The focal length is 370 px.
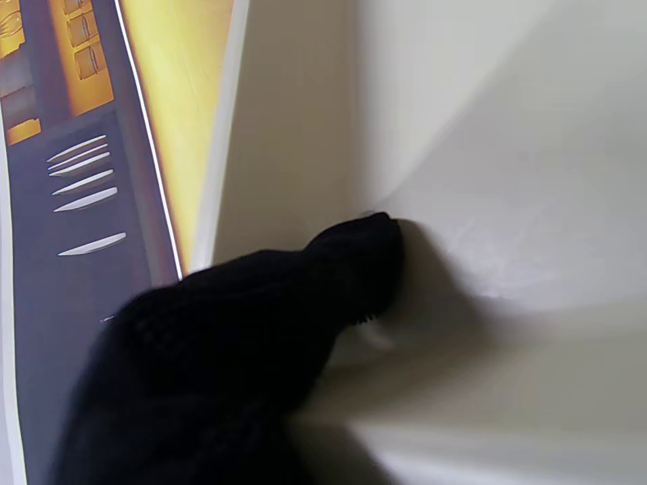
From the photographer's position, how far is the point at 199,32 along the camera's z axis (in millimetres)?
424

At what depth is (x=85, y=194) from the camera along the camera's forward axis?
44.2 centimetres

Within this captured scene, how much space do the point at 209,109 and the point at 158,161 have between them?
85 millimetres

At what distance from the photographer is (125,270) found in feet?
1.356

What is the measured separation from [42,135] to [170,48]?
0.208 m

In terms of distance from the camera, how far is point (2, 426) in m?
0.384

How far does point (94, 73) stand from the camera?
1.540ft

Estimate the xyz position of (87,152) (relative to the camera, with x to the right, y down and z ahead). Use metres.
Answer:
(-0.297, -0.113, 0.452)

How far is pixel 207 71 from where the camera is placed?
0.420 m

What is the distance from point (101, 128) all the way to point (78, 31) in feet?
0.500

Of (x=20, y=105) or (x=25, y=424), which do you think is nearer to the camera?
(x=25, y=424)

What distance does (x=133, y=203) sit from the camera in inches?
16.85

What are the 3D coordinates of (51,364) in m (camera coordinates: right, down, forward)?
(-0.308, 0.138, 0.399)

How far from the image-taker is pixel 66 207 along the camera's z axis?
0.442 m

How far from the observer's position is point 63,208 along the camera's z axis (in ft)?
1.453

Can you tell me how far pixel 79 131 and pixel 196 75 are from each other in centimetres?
17.7

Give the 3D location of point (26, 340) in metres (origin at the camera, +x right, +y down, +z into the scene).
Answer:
(-0.346, 0.114, 0.410)

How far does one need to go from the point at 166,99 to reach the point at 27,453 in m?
0.420

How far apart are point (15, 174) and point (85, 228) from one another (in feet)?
0.447
